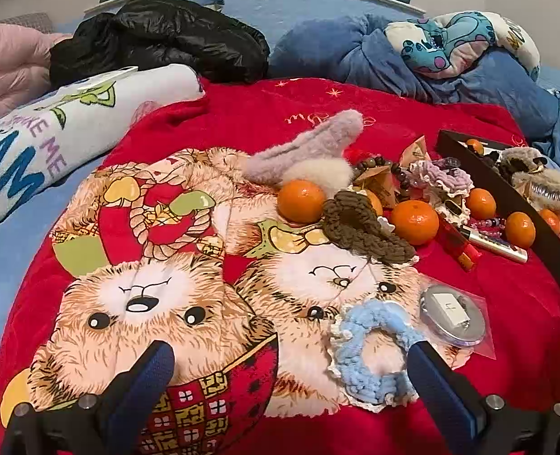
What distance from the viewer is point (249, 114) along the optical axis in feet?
1.444

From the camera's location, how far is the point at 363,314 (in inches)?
5.44

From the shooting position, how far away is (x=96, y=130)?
0.974ft

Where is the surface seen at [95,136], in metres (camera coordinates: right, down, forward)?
(-0.246, -0.130, 0.298)

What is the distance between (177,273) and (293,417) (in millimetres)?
110

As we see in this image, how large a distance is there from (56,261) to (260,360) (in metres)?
0.153

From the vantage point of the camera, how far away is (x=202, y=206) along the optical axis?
221 mm

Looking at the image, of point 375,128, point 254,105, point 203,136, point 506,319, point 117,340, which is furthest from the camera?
point 254,105

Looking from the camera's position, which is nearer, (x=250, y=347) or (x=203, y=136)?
(x=250, y=347)

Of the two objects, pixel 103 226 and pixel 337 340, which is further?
pixel 103 226

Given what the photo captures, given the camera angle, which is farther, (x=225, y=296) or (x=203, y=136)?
(x=203, y=136)

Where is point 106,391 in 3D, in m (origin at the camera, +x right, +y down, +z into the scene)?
(-0.056, 0.049, 0.063)

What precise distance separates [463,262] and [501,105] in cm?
70.0

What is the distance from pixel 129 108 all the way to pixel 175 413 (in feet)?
1.276

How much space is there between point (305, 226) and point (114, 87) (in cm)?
35.3

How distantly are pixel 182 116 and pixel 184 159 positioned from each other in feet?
0.588

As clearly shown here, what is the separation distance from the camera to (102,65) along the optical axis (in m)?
0.612

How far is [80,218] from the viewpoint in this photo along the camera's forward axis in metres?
0.175

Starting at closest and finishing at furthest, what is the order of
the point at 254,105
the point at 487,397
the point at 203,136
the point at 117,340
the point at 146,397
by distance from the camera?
the point at 487,397 < the point at 146,397 < the point at 117,340 < the point at 203,136 < the point at 254,105

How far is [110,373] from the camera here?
10.5 cm

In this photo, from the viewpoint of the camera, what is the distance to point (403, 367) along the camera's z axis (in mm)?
127

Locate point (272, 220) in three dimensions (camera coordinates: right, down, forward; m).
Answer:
(-0.005, -0.005, 0.214)

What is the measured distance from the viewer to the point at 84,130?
0.926ft
